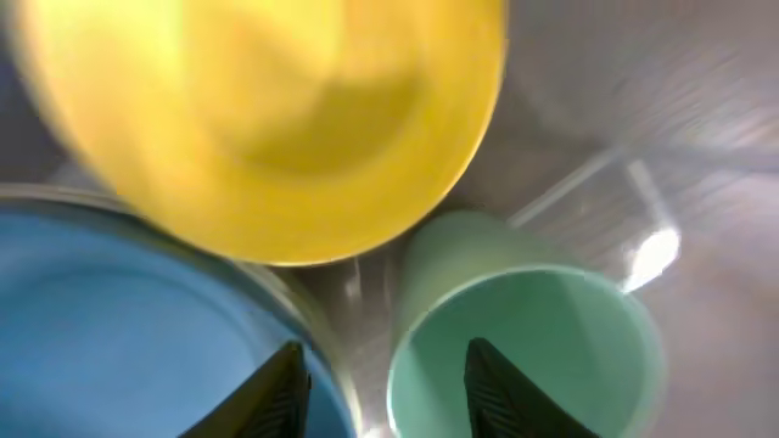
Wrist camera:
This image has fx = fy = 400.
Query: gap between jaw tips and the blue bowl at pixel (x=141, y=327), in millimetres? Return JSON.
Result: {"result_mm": 134}
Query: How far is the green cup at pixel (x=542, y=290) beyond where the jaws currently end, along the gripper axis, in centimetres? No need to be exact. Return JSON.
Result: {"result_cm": 8}
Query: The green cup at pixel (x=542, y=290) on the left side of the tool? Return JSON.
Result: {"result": false}
